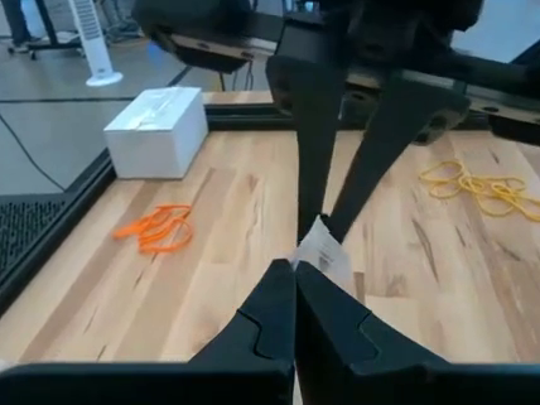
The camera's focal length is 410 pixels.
Is the separation between pixel (432, 91) and the camera under 300 mm? Answer yes or no. -> yes
Is the separation between pixel (524, 324) and the camera under 840 mm? Answer yes or no. -> yes
Is the separation between pixel (396, 57) and the camera under 300 mm? Answer yes or no. -> yes
Is the separation between pixel (145, 313) and the camera under 160 mm? Answer yes or no. -> no
Is the separation between pixel (514, 278) and the camera under 900 mm? Answer yes or no. -> yes
Is the separation between pixel (56, 181) and the camera under 3000 mm? Answer yes or no. -> yes
If I drew a straight line from pixel (56, 181) to pixel (396, 57), how long would it be? Answer in mm. -> 2163
How much is the distance from pixel (524, 324) to pixel (444, 173)? Answer in mm. -> 243
